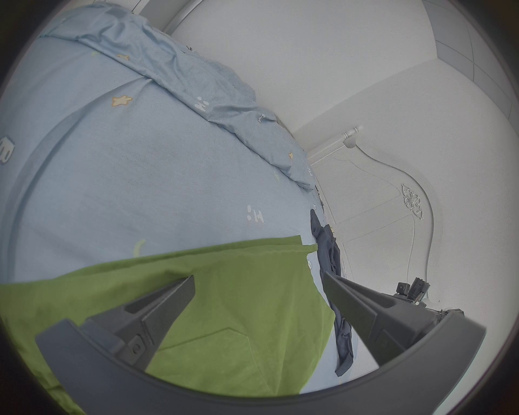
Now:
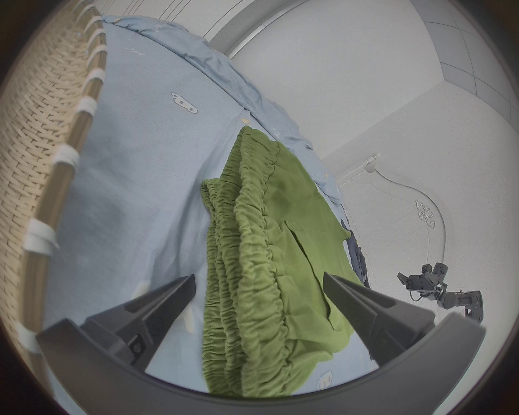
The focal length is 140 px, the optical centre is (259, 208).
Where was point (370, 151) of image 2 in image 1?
[350, 123]
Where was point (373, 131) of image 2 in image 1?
[354, 101]
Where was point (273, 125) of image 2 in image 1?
[195, 92]
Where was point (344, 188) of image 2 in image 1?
[319, 166]
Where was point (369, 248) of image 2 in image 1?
[346, 236]
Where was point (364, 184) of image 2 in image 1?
[342, 162]
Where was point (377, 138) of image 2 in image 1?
[359, 108]
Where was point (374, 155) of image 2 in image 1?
[354, 128]
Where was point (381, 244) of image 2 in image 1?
[359, 233]
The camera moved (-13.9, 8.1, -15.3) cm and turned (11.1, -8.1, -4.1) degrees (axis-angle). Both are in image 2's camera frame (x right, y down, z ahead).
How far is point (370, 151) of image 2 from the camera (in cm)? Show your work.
Match in image 1: (350, 123)
Lens distortion: too large to triangulate
Depth ≈ 114.2 cm
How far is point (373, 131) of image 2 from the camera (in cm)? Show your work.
Match in image 1: (354, 101)
Lens distortion: too large to triangulate
Depth ≈ 120.5 cm
